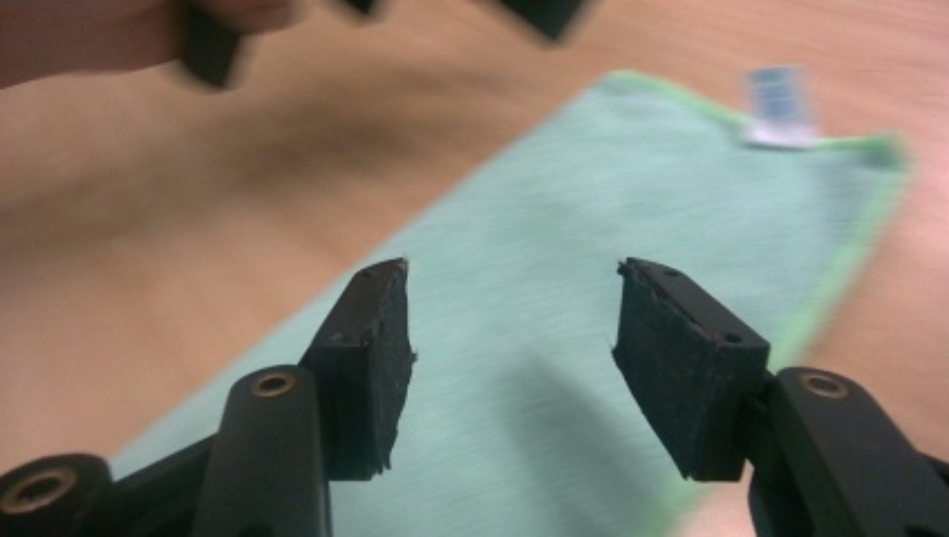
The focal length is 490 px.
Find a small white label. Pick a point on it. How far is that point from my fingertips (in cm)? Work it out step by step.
Where the fingertips would meet: pixel (512, 296), depth ~ 11.2 cm
Small white label: pixel (782, 128), depth ~ 20.4 cm
Ahead = object depth - fingertip depth = 20.4 - 11.2 = 9.2 cm
Right of the fingertips ~ 12.1 cm
Down from the fingertips ~ -6.5 cm
Total distance = sqrt(ahead**2 + right**2 + down**2) = sqrt(9.2**2 + 12.1**2 + (-6.5)**2) = 16.5 cm
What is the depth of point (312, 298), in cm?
17.6
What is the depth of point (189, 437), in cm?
14.9
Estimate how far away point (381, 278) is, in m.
0.091
